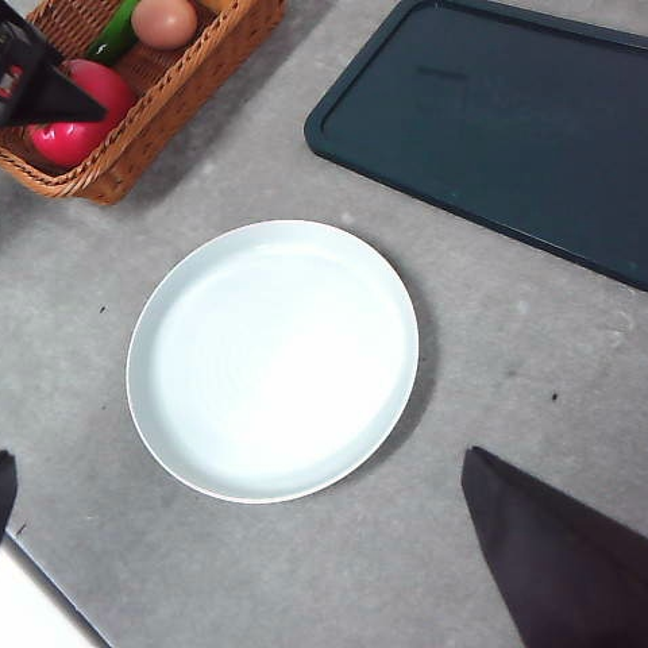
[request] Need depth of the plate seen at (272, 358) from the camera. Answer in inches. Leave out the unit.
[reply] 15.1
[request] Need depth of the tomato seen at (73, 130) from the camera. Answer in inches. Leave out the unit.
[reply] 17.8
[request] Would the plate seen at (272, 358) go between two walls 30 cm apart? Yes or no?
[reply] Yes
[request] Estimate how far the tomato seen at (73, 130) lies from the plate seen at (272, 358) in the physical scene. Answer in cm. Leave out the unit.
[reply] 22.9
